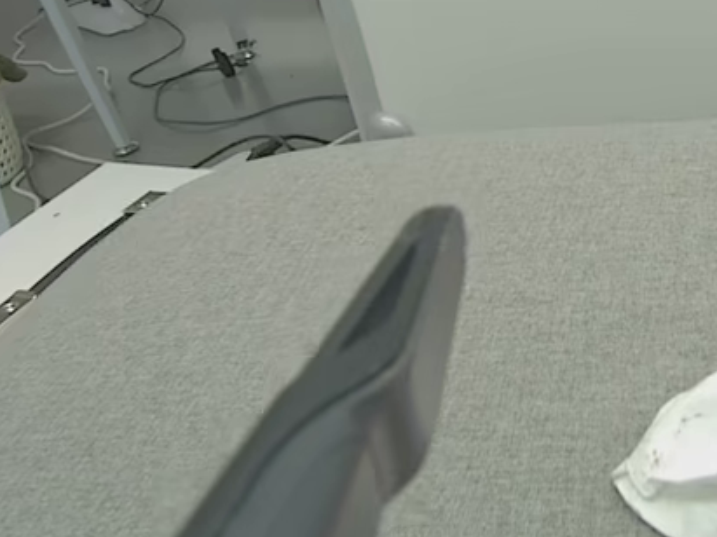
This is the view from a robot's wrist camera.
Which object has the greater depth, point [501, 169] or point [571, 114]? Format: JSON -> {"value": "point [571, 114]"}
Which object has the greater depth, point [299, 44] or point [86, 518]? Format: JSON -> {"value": "point [299, 44]"}
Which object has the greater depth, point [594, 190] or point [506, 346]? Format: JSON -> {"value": "point [594, 190]"}
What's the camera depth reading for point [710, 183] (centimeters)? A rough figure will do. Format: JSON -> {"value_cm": 34}
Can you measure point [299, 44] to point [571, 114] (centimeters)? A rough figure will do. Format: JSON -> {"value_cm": 109}
